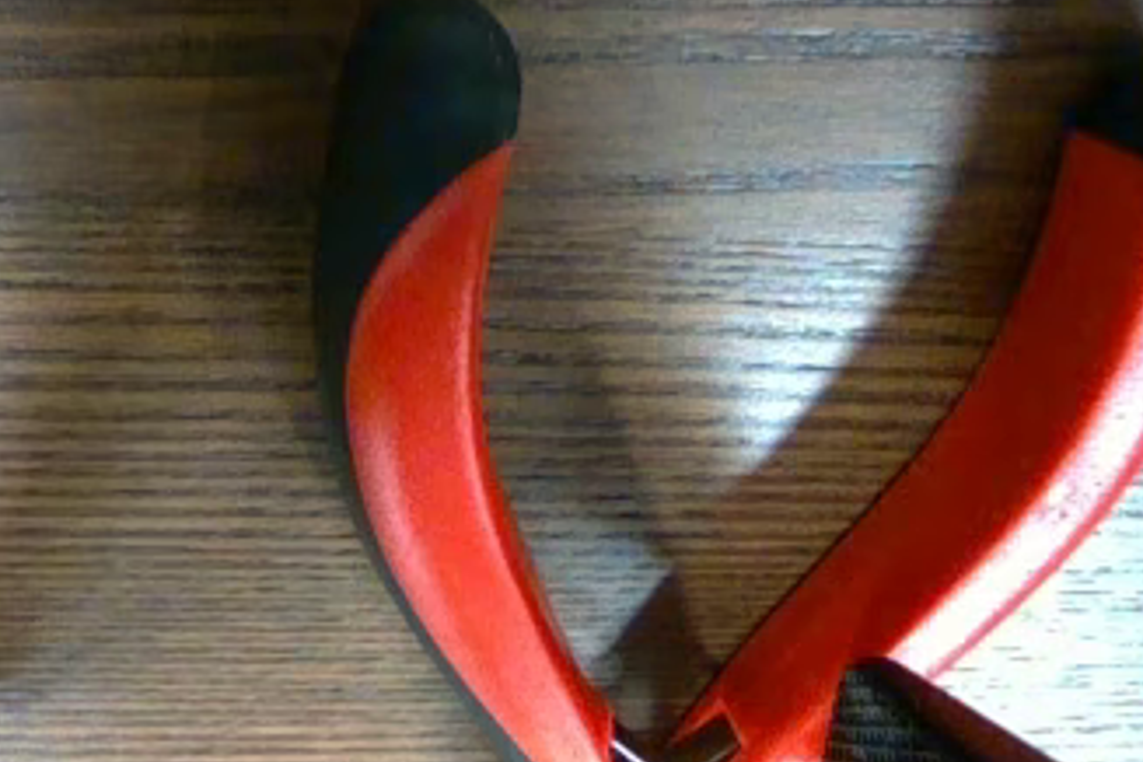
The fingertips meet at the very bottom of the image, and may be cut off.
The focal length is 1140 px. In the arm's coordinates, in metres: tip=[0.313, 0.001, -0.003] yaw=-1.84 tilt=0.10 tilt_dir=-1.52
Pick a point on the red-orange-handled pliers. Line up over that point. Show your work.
Red-orange-handled pliers: at (1022, 466)
Where the gripper would land: (388, 650)
Gap right in the image ~ 0.050 m
Gap up in the image ~ 0.023 m
Image right, in the arm's axes = (cos(yaw), sin(yaw)) = (cos(-1.84), sin(-1.84)) = (-0.266, -0.964)
Image up, in the arm's axes = (-sin(yaw), cos(yaw)) = (0.964, -0.266)
Move = gap right * image right + gap up * image up = 0.050 * (-0.266, -0.964) + 0.023 * (0.964, -0.266) = (0.009, -0.054) m
New position = tip + move = (0.313, 0.001) + (0.009, -0.054) = (0.322, -0.053) m
Distance to move = sqrt(0.009**2 + (-0.054)**2) = 0.055 m
Lined up before the move (within 0.02 m)? 0.055 >= 0.02, so no
